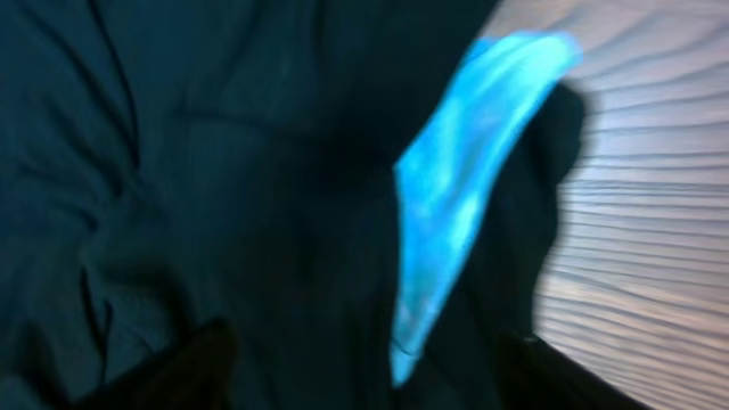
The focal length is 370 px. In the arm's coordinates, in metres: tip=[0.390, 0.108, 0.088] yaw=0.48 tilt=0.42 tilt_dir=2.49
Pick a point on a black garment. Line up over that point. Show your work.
Black garment: at (213, 119)
Where the gripper would land: (395, 266)
Error right in the picture ≈ -0.089 m
Error up in the picture ≈ 0.069 m
Picture right, in the arm's axes = (cos(yaw), sin(yaw)) = (cos(0.48), sin(0.48)) = (0.887, 0.462)
Picture up, in the arm's axes = (-sin(yaw), cos(yaw)) = (-0.462, 0.887)
Move = error right × picture right + error up × picture up = -0.089 × (0.887, 0.462) + 0.069 × (-0.462, 0.887) = (-0.111, 0.020) m
New position = tip + move = (0.390, 0.108) + (-0.111, 0.020) = (0.279, 0.128) m
Length of the move = √((-0.111)² + 0.020²) = 0.113 m
Already lined up (within 0.02 m)? 0.113 ≥ 0.02, so no
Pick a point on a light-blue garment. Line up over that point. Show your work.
Light-blue garment: at (513, 70)
Where the gripper would land: (395, 266)
Error right in the picture ≈ 0.047 m
Error up in the picture ≈ 0.085 m
Picture right, in the arm's axes = (cos(yaw), sin(yaw)) = (cos(0.48), sin(0.48)) = (0.887, 0.462)
Picture up, in the arm's axes = (-sin(yaw), cos(yaw)) = (-0.462, 0.887)
Move = error right × picture right + error up × picture up = 0.047 × (0.887, 0.462) + 0.085 × (-0.462, 0.887) = (0.002, 0.097) m
New position = tip + move = (0.390, 0.108) + (0.002, 0.097) = (0.392, 0.205) m
Length of the move = √(0.002² + 0.097²) = 0.097 m
Already lined up (within 0.02 m)? 0.097 ≥ 0.02, so no
